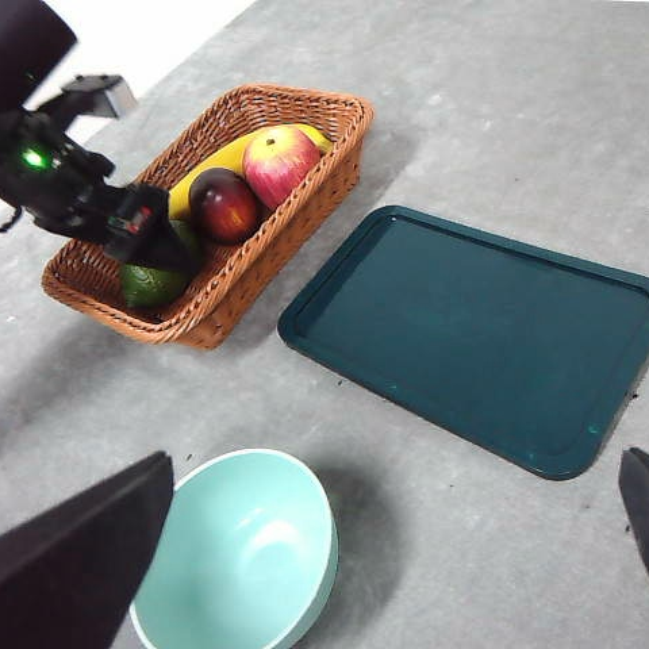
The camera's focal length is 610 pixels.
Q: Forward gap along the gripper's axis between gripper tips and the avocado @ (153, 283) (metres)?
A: 0.379 metres
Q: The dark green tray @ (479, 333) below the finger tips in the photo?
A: no
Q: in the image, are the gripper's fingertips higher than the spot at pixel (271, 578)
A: yes
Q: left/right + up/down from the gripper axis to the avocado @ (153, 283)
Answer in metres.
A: 0.201 metres left, 0.080 metres down
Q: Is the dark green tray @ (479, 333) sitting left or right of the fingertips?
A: right
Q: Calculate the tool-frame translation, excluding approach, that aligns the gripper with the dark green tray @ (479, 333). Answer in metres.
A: 0.060 metres right, 0.095 metres down
